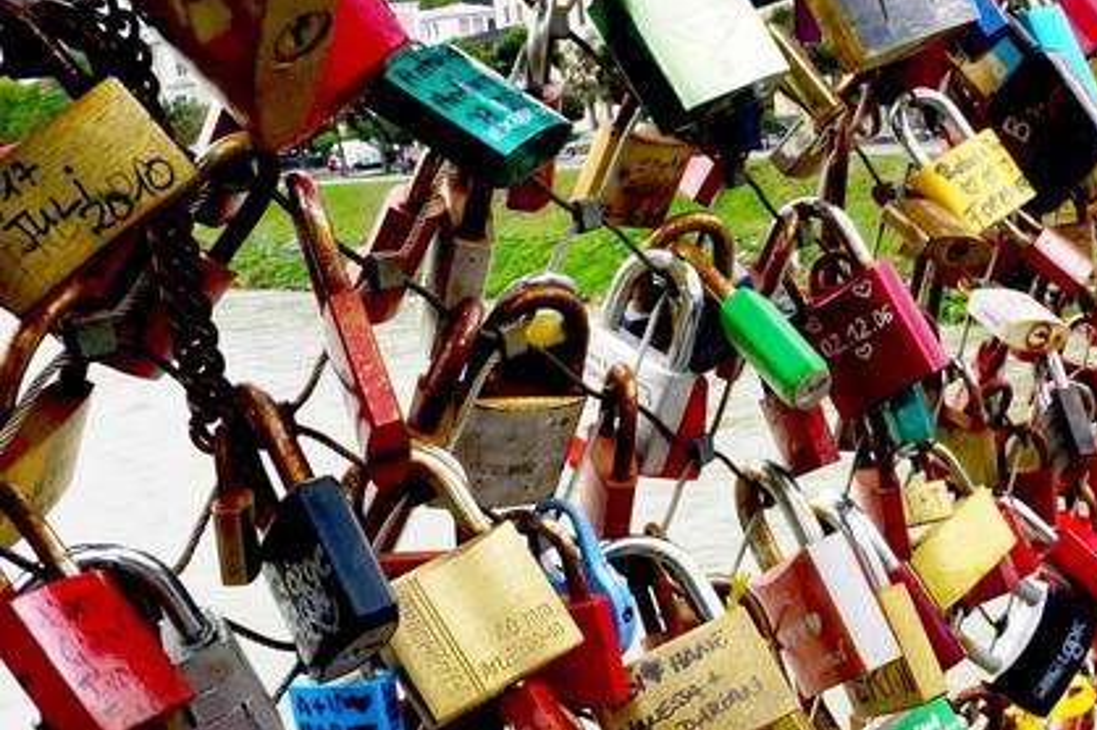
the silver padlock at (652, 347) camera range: 68.7 cm
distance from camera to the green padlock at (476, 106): 56.0 cm
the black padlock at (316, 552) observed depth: 51.2 cm
